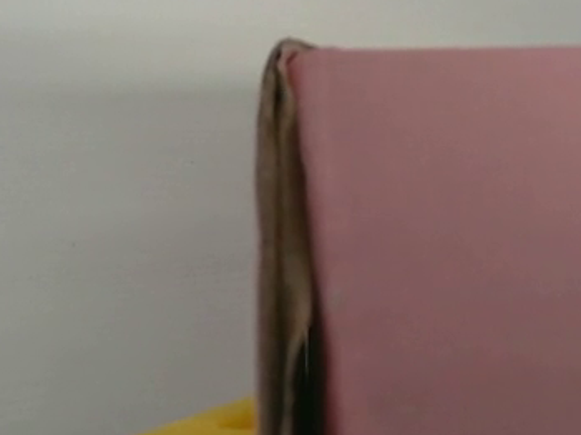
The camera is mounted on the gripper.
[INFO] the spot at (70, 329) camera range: 25.0 cm
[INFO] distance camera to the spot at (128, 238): 27.5 cm
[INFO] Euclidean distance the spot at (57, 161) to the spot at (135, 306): 7.7 cm
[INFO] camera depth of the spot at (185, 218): 28.5 cm
